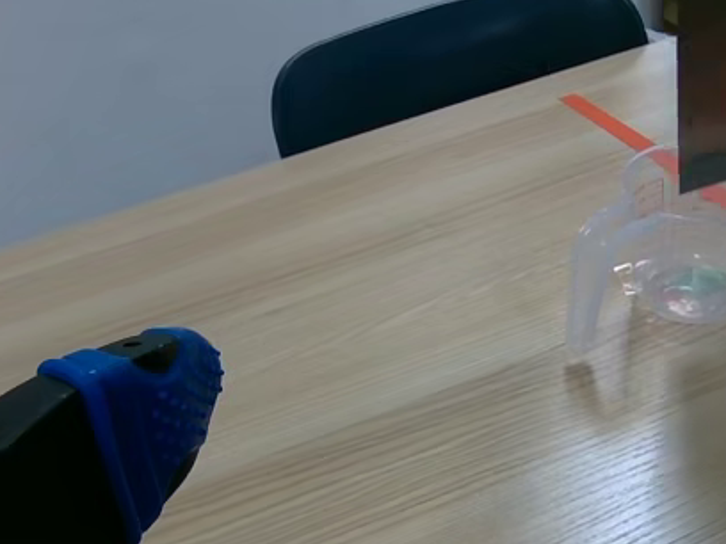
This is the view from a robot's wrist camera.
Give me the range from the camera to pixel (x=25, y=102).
That's 81.4 cm.

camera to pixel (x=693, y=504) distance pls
Somewhere near 31.1 cm.

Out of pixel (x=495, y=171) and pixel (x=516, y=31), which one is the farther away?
Pixel (x=516, y=31) is further.

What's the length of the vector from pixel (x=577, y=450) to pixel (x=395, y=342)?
It comes to 14.9 cm.

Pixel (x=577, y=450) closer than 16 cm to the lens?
No.

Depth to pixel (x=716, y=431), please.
The depth is 34.1 cm.

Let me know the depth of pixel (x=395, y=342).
Depth: 46.2 cm.

